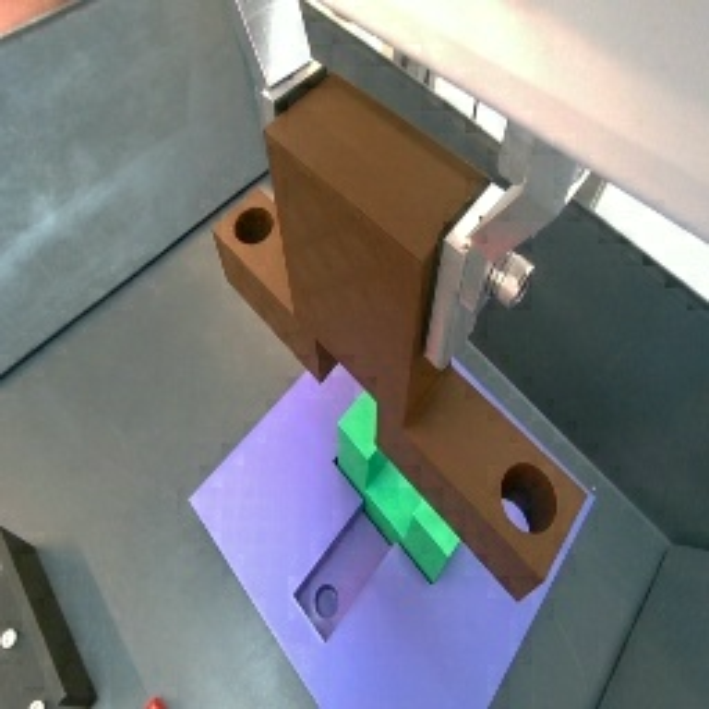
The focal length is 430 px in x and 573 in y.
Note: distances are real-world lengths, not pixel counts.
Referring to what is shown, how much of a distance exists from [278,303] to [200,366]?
0.908 ft

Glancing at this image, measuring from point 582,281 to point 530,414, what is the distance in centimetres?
11.7

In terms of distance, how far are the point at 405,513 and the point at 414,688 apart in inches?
3.43

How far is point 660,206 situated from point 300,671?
0.985 feet

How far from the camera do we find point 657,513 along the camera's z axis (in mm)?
384

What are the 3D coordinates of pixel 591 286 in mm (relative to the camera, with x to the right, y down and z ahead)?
(208, -43, 365)

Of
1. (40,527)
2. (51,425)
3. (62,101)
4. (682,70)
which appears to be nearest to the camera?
(682,70)

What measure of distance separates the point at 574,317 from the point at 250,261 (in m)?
0.305

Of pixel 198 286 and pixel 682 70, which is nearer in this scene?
pixel 682 70

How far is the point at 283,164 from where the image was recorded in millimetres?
132

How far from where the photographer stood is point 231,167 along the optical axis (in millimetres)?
542

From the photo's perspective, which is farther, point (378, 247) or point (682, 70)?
point (378, 247)

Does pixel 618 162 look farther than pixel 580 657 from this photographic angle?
No

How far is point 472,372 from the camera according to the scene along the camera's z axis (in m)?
0.453

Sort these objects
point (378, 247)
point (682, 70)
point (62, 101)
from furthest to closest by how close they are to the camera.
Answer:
point (62, 101)
point (378, 247)
point (682, 70)

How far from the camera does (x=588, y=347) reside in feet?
1.257

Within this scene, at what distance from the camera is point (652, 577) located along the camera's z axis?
1.222 feet

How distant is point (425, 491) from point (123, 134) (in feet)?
1.539

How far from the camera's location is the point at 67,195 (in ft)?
1.497

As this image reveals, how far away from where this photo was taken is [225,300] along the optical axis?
48.4cm

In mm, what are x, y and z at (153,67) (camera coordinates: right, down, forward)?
(-221, -246, 491)

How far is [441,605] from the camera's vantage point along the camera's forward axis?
1.019 ft

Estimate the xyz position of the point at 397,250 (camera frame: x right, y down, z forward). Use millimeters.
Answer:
(13, -20, 112)
